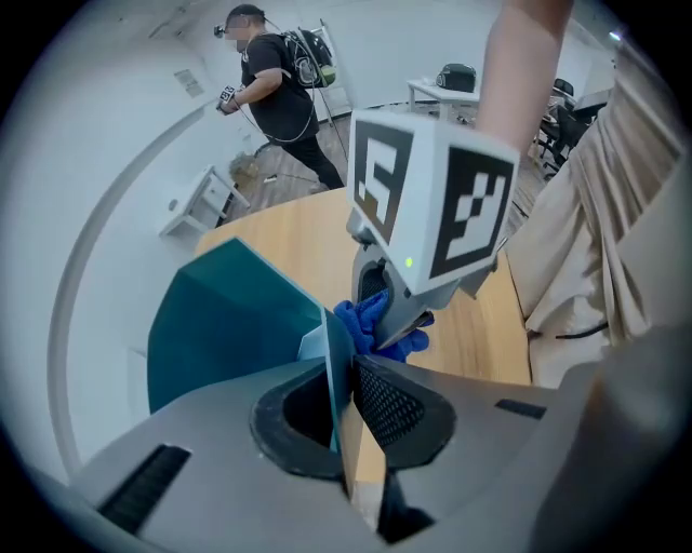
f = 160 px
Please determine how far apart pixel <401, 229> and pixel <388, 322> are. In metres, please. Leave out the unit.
0.094

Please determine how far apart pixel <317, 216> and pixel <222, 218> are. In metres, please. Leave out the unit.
2.491

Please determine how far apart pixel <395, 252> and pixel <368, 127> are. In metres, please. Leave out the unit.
0.089

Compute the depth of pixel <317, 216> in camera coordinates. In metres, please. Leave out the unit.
0.510

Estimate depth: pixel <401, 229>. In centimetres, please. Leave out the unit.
9.0

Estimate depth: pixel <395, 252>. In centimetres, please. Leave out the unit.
9.9

